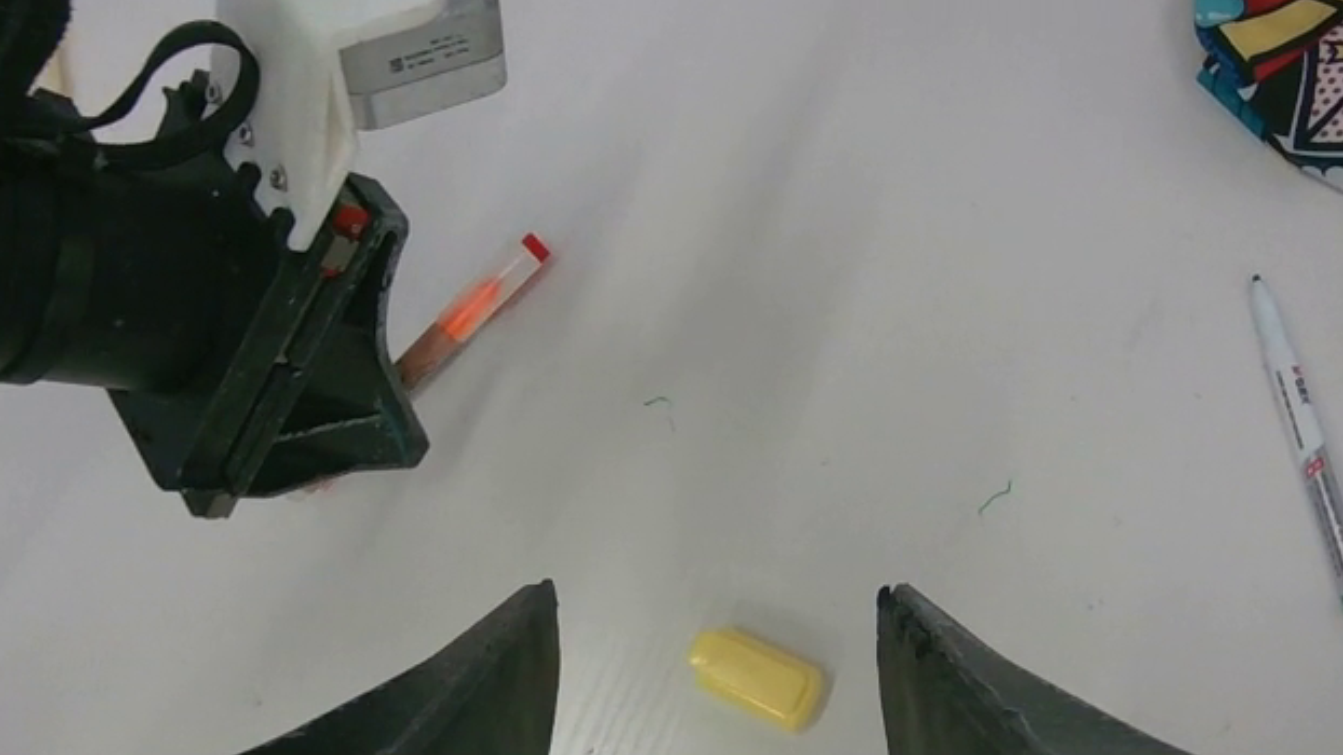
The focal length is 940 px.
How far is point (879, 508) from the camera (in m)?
0.34
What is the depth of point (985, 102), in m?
0.40
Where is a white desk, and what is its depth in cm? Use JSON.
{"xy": [894, 300], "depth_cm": 37.3}
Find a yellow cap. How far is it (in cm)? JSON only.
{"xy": [758, 678], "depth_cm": 31.4}
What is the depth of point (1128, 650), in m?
0.31
